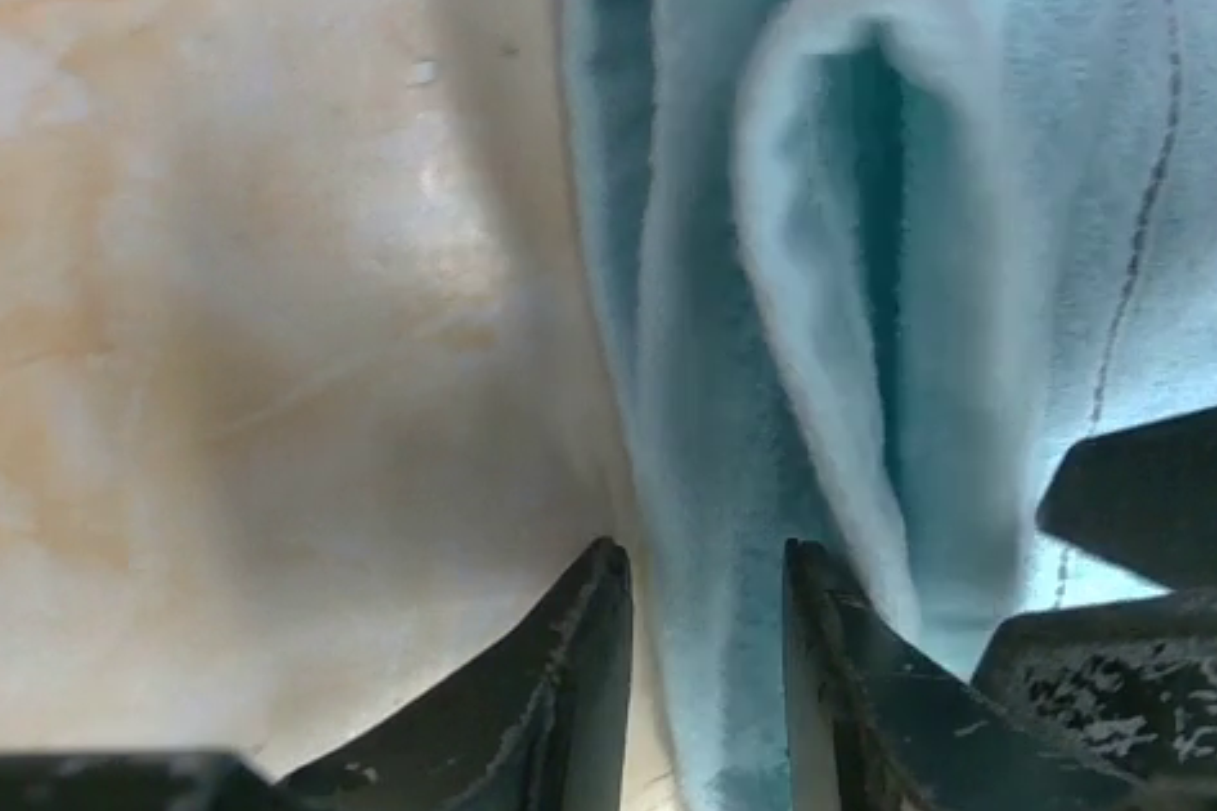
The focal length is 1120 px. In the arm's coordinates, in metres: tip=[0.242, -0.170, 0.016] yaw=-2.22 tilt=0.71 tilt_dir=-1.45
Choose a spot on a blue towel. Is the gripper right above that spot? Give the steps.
Blue towel: at (1112, 114)
Going straight down, the gripper lands at: (682, 552)
Offset right in the image ≈ 0.067 m
Offset up in the image ≈ 0.056 m
Image right, in the arm's axes = (cos(yaw), sin(yaw)) = (cos(-2.22), sin(-2.22)) = (-0.605, -0.797)
Image up, in the arm's axes = (-sin(yaw), cos(yaw)) = (0.797, -0.605)
Move = offset right * image right + offset up * image up = 0.067 * (-0.605, -0.797) + 0.056 * (0.797, -0.605) = (0.004, -0.087) m
New position = tip + move = (0.242, -0.170) + (0.004, -0.087) = (0.246, -0.257) m
Length of the move = sqrt(0.004^2 + (-0.087)^2) = 0.087 m
Lined up (within 0.02 m)? 0.087 >= 0.02, so no
